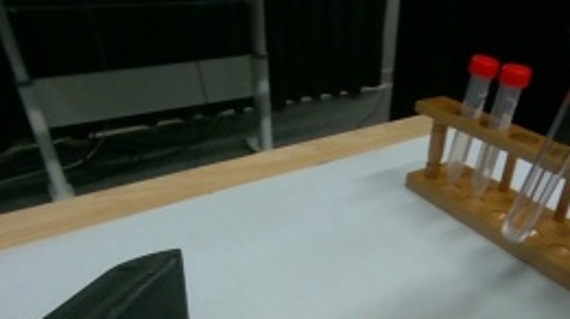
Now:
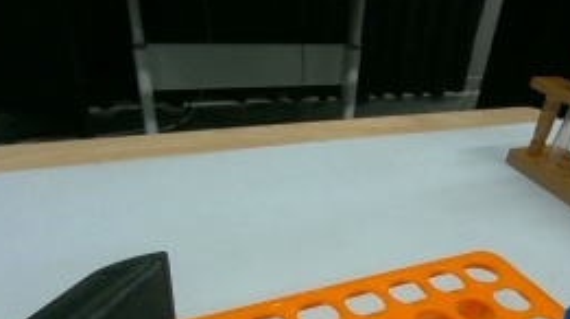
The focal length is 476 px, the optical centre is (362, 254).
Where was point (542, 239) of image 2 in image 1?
[445, 274]
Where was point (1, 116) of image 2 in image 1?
out of view
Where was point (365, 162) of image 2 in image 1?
[258, 212]
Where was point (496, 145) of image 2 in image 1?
[396, 167]
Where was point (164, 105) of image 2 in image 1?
[67, 140]
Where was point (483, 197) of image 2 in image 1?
[384, 234]
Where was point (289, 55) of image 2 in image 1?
[193, 73]
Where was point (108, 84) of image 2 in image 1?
out of view
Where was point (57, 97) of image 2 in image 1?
out of view
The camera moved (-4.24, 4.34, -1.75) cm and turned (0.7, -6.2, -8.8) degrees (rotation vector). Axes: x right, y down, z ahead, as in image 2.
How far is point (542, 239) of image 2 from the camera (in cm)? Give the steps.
In image 1: (445, 274)
Lens distortion: small
Corrected for the turn = (445, 274) rotated by (-0.7, 6.2, 8.8) degrees = (495, 297)
Disparity in y = 297 - 239 = 58 px
Pixels from centre = 297 - 254 = 43 px
Depth = (focal length * move down - pixels from centre * move ahead) / disparity = (476 * 4.34 - 43 * (-1.75)) / 58 = (2065.84 - (-75.25)) / 58 = 2141.09 / 58 = 36.9 cm
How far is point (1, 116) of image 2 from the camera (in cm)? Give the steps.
In image 1: out of view, so can't triangulate
Estimated depth: about 166.5 cm
